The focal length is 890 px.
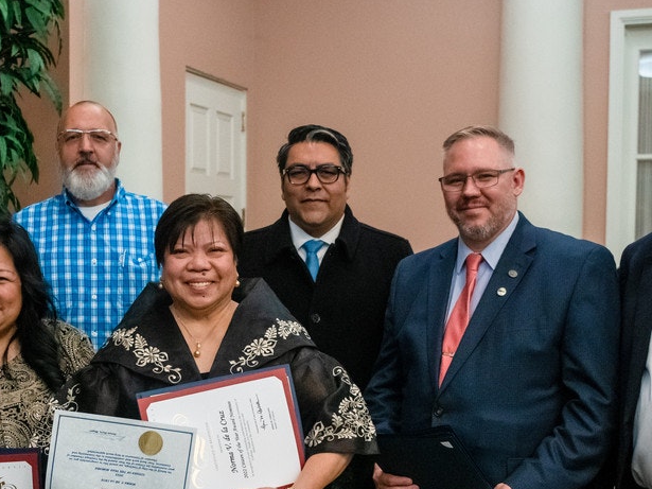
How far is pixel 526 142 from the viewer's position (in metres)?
5.45

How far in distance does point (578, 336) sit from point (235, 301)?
2.61ft

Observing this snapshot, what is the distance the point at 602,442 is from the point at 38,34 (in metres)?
2.58

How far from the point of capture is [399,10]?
606cm

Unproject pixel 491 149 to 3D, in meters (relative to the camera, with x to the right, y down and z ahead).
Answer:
(0.40, -0.23, 2.25)

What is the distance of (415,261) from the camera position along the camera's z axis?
2.47 meters

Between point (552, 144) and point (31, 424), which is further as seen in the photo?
point (552, 144)

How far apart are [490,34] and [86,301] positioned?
3.95 meters

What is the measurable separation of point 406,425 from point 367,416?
1.29 feet

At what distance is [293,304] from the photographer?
269 cm

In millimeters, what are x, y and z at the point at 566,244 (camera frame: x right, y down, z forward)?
(576, 4, 2233)

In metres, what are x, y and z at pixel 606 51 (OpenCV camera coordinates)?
(1.68, -1.16, 5.69)

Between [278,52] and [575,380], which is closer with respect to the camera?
[575,380]

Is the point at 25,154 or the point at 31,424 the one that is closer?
the point at 31,424

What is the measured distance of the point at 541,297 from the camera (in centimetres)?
218

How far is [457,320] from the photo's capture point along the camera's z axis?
2283mm

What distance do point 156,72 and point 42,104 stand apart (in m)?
0.64

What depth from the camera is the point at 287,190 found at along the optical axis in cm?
275

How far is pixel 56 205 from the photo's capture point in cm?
284

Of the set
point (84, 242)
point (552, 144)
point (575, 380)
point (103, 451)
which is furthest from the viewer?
point (552, 144)

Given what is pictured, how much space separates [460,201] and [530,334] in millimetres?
373

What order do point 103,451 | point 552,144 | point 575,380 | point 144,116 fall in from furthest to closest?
point 552,144
point 144,116
point 575,380
point 103,451

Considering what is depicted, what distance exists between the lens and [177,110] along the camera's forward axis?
18.0ft
